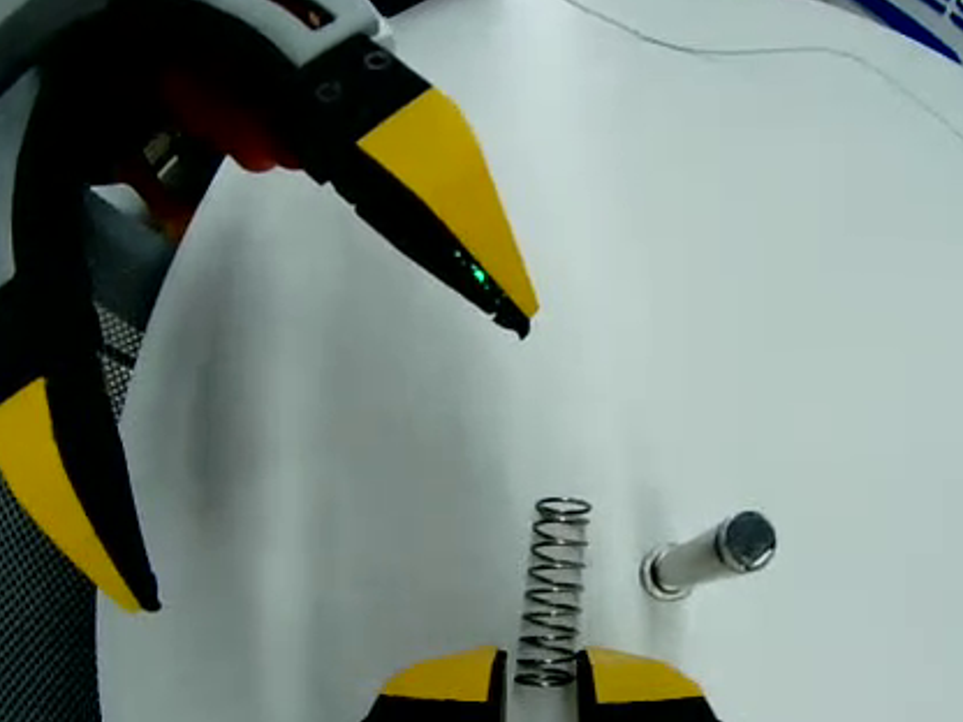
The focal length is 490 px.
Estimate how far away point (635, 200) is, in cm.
19.1
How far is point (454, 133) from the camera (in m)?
0.078
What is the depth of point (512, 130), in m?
0.211
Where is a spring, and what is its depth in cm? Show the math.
Pixel: (559, 549)
Edges: (525, 589), (580, 595)
Size in the image = √((580 - 525)² + (595 - 589)²) = 55 px
Actual size ≈ 1.5 cm
Distance from the camera = focal length · actual size / size in the image = 490 · 1.5 / 55 = 13.4 cm
